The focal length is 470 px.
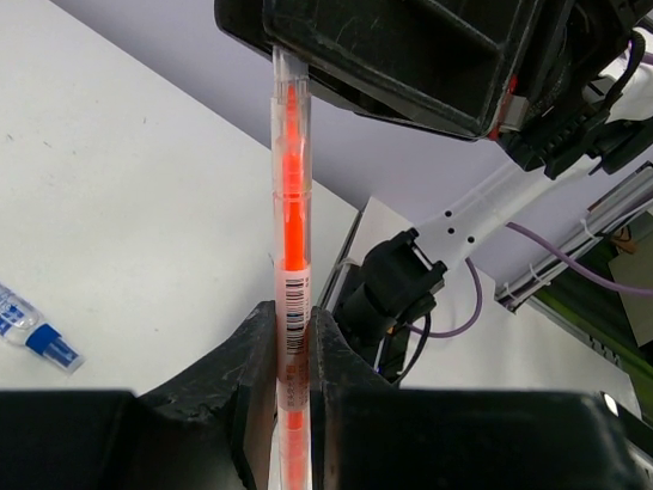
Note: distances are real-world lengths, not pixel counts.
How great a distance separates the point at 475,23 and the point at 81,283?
430 millimetres

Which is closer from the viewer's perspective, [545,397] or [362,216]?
[545,397]

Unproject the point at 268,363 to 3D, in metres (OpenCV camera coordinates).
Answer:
(-0.015, 0.031, 0.119)

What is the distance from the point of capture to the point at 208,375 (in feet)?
0.282

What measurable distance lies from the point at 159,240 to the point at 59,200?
0.112 metres

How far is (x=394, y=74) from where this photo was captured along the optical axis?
11.4cm

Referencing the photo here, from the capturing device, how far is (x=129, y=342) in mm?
431

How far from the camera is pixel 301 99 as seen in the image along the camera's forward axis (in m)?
0.112

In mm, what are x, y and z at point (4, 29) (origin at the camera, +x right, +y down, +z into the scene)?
(-434, -291, 626)

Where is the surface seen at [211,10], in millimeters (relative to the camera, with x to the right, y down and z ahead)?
(-171, -347, 700)

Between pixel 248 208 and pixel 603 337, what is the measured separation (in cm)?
288.2

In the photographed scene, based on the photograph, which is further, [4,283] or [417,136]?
[417,136]

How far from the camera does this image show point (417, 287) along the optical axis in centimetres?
48.6

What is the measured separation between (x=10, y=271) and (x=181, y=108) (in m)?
0.385

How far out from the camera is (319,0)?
9.2 cm

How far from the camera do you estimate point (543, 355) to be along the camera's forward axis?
788 millimetres

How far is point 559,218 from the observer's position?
29.21 inches

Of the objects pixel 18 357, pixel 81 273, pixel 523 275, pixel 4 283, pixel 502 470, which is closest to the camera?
pixel 502 470

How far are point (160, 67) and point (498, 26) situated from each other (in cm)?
74.9

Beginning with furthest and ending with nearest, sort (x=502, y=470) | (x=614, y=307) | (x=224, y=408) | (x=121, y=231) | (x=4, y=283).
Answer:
(x=614, y=307) → (x=121, y=231) → (x=4, y=283) → (x=224, y=408) → (x=502, y=470)

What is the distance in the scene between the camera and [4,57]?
1.938ft

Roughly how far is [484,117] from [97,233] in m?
0.458

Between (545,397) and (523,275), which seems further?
(523,275)
